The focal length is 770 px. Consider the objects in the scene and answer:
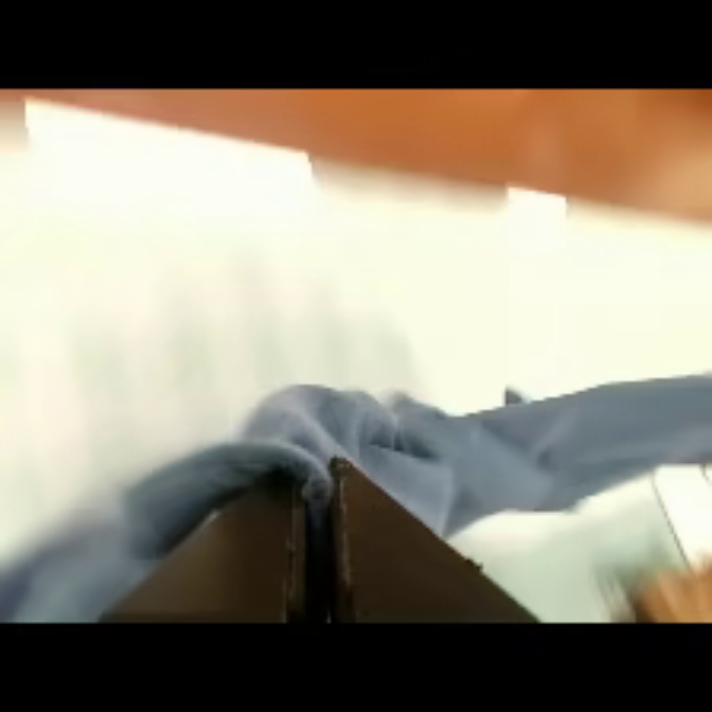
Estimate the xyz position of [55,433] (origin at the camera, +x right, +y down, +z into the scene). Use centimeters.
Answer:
(-19.1, 4.5, 52.8)

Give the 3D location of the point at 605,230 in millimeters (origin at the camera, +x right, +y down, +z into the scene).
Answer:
(393, -198, 1095)

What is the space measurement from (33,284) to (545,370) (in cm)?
58.1

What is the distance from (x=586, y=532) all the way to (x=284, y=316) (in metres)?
0.420

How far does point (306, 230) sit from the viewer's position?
726 millimetres

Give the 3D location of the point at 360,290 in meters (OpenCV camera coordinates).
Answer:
(0.028, -0.076, 0.751)

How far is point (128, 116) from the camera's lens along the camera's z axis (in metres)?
0.635

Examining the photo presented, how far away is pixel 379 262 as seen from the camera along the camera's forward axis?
0.782m

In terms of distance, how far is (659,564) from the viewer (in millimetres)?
895

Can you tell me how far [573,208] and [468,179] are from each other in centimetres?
20.6

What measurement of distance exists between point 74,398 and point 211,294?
0.152 m

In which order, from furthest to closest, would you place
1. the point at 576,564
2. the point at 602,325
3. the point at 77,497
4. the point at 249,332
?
the point at 602,325, the point at 576,564, the point at 249,332, the point at 77,497

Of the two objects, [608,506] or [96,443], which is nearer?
[96,443]

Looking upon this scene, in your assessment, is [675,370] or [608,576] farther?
[675,370]

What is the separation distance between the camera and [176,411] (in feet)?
1.935

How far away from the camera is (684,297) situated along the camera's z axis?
117.2cm

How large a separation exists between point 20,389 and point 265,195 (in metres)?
0.292

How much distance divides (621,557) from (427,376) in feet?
1.047

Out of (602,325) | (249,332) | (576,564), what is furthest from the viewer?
(602,325)

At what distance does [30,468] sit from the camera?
20.13 inches

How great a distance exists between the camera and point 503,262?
919 mm

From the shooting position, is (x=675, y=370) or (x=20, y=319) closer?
(x=20, y=319)

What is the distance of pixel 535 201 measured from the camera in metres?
0.976
